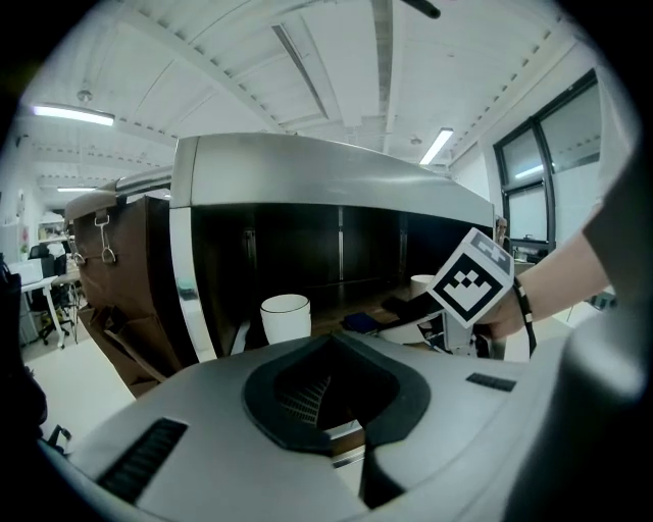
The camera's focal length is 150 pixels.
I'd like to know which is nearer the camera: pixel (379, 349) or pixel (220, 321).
pixel (379, 349)
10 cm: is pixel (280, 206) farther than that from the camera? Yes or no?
yes
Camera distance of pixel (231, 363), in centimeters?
6.2 cm
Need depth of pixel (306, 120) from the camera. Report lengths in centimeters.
200.6 cm
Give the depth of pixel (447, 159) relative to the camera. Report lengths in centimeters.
270.6 cm
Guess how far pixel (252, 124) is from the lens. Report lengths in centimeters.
190.3 cm
